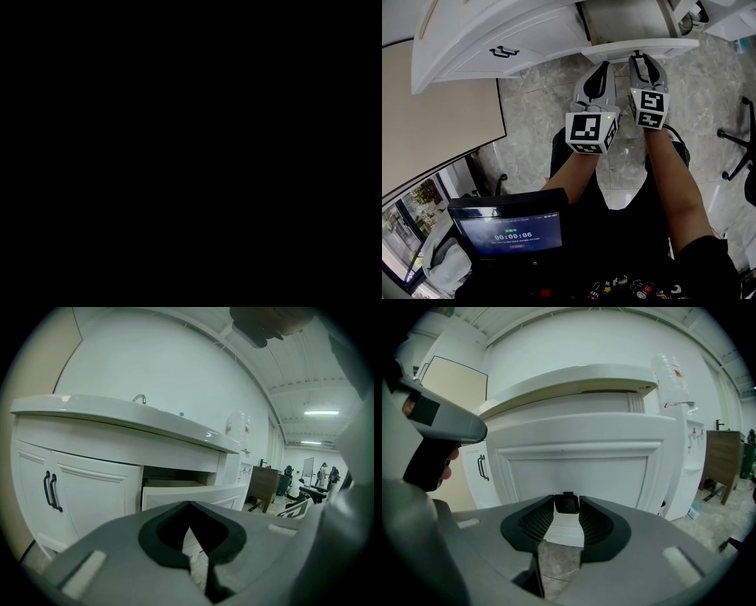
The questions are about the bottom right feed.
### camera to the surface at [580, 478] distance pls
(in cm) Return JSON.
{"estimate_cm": 11.8}

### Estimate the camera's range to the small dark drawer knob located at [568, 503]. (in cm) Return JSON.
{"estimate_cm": 10.6}

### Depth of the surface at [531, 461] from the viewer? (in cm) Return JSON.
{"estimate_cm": 12.4}

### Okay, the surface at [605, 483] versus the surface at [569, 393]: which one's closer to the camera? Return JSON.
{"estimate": "surface at [605, 483]"}

